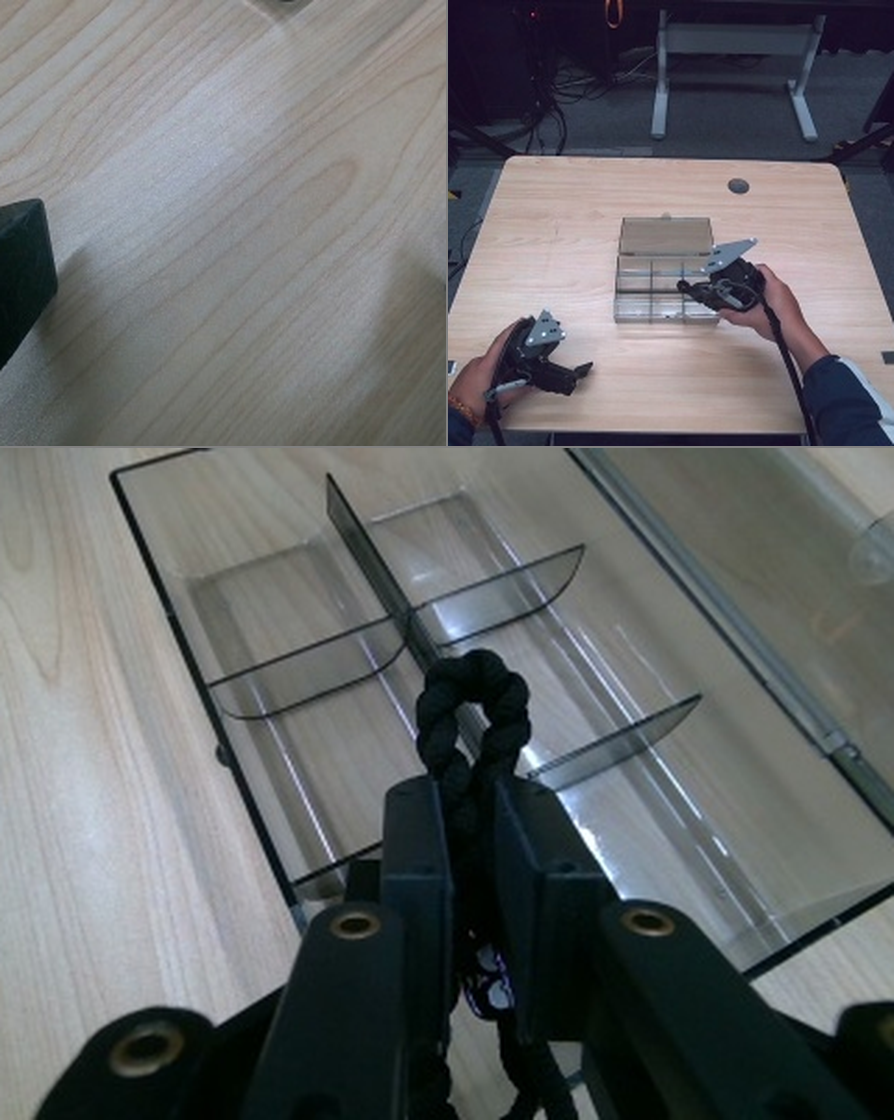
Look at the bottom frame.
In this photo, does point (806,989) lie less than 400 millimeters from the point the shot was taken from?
yes
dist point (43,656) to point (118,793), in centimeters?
It comes to 5.8 centimeters.
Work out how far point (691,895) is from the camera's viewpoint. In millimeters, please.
Estimated at 176 millimeters.
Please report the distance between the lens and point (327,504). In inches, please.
Depth: 8.8 inches.
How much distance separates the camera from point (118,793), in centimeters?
Around 17.3 centimeters.
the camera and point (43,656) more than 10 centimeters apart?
yes
